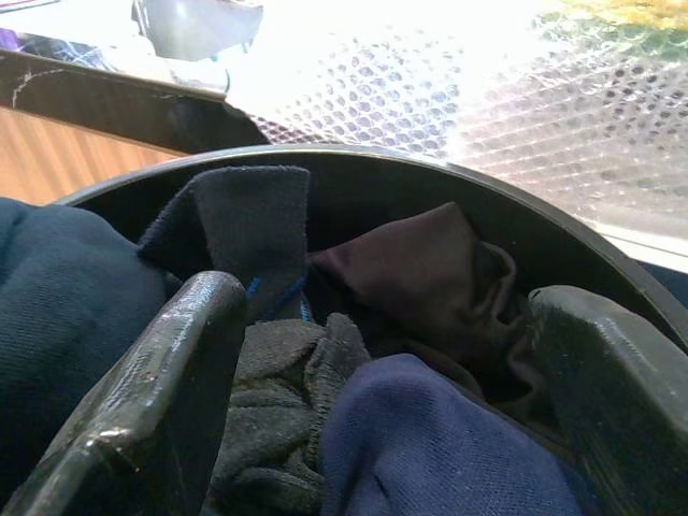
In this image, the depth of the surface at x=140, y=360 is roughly 6.4cm.
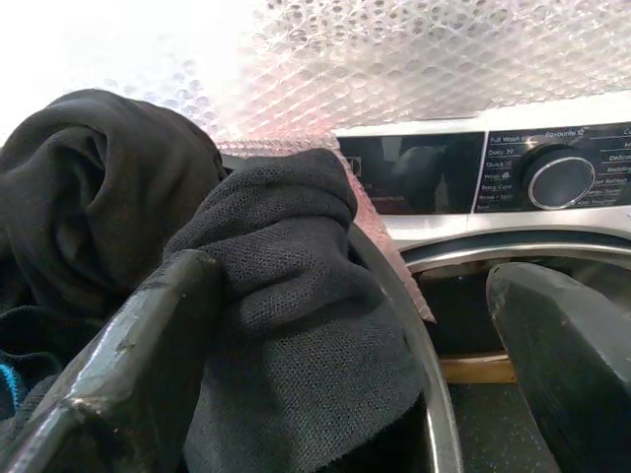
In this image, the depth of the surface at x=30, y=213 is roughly 12.4cm.
